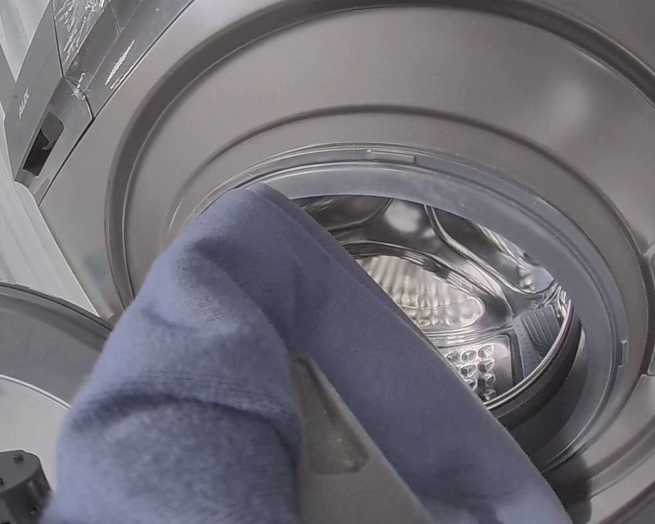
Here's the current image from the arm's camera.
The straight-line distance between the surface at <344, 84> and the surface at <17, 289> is 33.3 cm.
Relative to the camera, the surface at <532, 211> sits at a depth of 13.1 cm.
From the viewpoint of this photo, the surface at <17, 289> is 22.4 cm away.
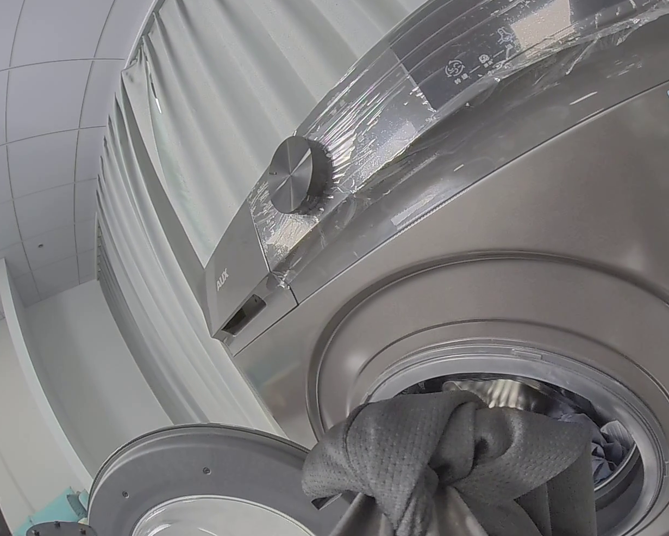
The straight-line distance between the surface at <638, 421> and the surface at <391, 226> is 22.8 cm.
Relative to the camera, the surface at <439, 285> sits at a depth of 18.6 cm.
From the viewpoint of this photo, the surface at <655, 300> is 9.3 cm away.
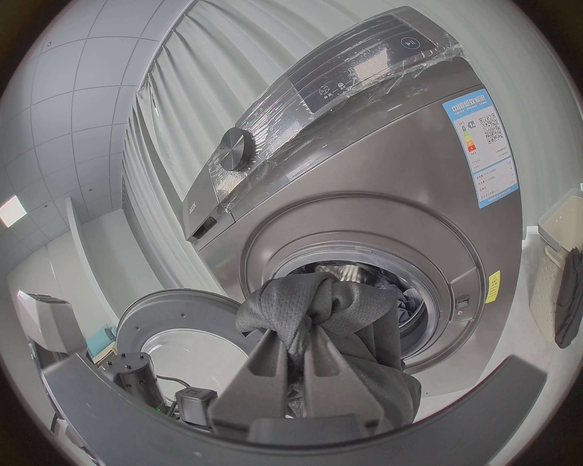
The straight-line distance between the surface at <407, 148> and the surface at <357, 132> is 5.1 cm.
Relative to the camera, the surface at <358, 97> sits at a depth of 11.2 cm.
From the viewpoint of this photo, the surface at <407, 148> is 11.8 cm away.
